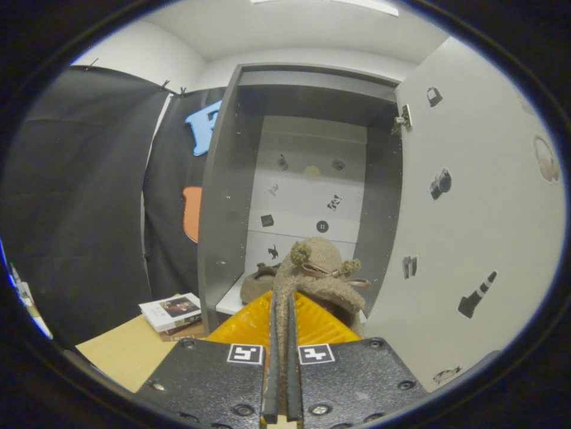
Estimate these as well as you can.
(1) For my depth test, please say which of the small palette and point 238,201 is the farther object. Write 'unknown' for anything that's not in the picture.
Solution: unknown
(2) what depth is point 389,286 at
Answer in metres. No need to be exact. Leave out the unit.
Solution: 0.30
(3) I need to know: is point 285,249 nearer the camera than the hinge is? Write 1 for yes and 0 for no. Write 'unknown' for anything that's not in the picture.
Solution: 0
